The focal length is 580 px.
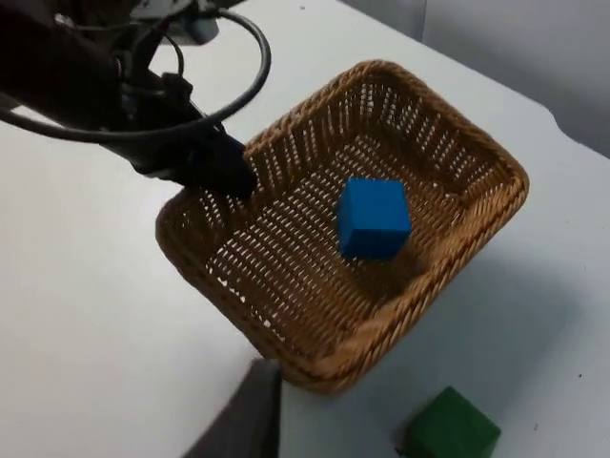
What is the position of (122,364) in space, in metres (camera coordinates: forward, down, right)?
(0.525, 0.106, -0.163)

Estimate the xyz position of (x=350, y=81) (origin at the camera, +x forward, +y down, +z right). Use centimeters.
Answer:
(54.6, -15.4, 4.3)

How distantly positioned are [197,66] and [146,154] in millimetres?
486

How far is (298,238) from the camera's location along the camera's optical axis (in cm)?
54.3

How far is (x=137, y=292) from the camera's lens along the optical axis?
1.886 feet

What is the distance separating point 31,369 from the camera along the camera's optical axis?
20.68 inches

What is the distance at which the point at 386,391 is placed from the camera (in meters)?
0.497

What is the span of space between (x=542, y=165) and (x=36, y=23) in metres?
0.549

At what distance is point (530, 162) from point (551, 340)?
0.238 metres

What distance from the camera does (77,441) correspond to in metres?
0.480

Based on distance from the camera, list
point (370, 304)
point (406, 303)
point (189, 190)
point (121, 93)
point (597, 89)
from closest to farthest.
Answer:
point (121, 93) → point (406, 303) → point (189, 190) → point (370, 304) → point (597, 89)

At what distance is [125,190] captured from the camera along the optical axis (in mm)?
670

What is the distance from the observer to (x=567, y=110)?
760mm

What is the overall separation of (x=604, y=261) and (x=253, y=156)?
363 mm

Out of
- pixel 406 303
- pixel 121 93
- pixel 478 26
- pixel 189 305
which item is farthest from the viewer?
pixel 478 26

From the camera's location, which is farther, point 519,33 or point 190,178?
point 519,33

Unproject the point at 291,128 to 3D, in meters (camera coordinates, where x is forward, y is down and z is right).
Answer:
(0.511, -0.103, -0.011)

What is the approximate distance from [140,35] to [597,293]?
457mm

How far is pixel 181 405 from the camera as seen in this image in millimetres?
496

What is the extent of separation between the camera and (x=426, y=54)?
0.824 m

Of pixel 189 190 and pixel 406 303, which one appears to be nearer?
pixel 406 303

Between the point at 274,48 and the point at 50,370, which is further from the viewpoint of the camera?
the point at 274,48

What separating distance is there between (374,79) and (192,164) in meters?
0.239
